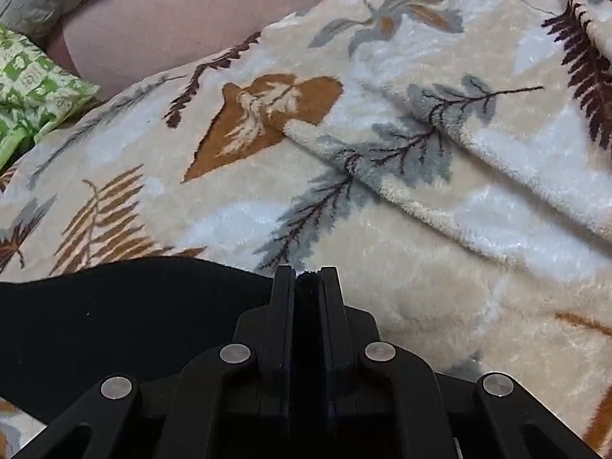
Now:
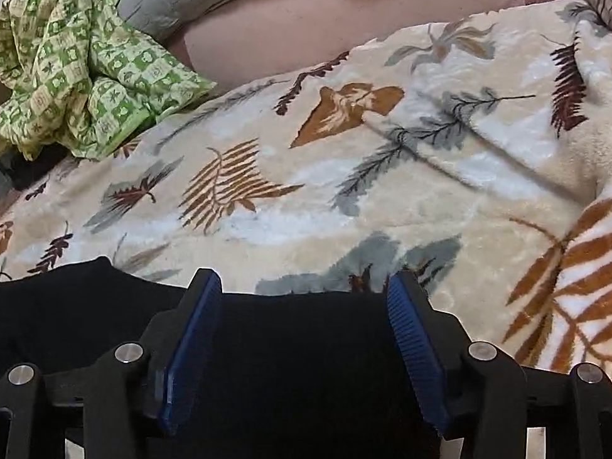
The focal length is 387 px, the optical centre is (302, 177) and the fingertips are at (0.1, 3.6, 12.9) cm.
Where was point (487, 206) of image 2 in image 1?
[517, 294]
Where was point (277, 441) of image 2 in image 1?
out of view
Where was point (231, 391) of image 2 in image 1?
out of view
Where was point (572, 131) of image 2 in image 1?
out of view
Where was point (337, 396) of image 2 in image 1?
out of view
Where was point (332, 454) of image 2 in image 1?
out of view
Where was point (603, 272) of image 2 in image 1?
out of view
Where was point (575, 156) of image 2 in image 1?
out of view
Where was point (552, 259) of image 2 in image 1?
out of view
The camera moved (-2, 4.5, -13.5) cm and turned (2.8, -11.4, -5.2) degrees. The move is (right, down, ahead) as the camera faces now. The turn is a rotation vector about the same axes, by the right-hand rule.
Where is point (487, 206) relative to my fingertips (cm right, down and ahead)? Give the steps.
Same point in image 1: (517, 294)
Lens distortion: too large to triangulate
Depth by eye ≈ 25.1 cm
Right of the camera ≈ 13.1 cm
Down from the camera ≈ 2.0 cm
From the fingertips = (right, down, depth) - fingertips = (13.1, 2.0, 25.1) - (0.1, 3.6, 12.9) = (13.0, -1.6, 12.2) cm
Between the fingers? no
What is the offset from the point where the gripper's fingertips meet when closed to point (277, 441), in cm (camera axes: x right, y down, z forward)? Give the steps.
Same point in image 1: out of view, so can't triangulate
Depth by eye ≈ 17.2 cm
Right of the camera ≈ -1.3 cm
Down from the camera ≈ 14.2 cm
From the fingertips = (right, down, depth) - fingertips = (-1.3, 14.2, 17.2) - (0.1, 3.6, 12.9) = (-1.4, 10.6, 4.3) cm
Between the fingers? no
